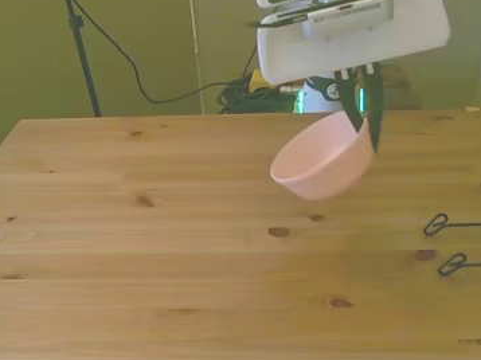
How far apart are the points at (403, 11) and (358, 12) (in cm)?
4.6
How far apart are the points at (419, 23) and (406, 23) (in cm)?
1.3
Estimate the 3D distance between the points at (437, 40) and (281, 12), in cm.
16.2
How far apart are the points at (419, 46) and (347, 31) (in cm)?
7.6
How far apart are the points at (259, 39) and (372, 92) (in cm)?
13.3
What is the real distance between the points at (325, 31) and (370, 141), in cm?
13.0
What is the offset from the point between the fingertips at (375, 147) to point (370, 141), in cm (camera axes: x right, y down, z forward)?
-0.9, -0.6, -1.2
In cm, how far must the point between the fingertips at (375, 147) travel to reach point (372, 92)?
6.5
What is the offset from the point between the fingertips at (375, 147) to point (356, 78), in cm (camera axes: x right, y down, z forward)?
-2.7, -7.3, -2.8
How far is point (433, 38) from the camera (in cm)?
54.4
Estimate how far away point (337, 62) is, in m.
0.563
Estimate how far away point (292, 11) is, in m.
0.546
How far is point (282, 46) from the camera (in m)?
0.566
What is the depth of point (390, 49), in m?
0.552
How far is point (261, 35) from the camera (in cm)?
56.0
